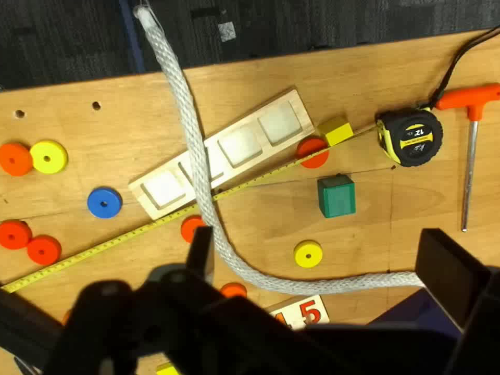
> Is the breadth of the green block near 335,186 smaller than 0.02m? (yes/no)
No
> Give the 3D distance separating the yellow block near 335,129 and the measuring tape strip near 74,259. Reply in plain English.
Around 0.345m.
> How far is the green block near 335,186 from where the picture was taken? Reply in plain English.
About 0.434m from the camera.
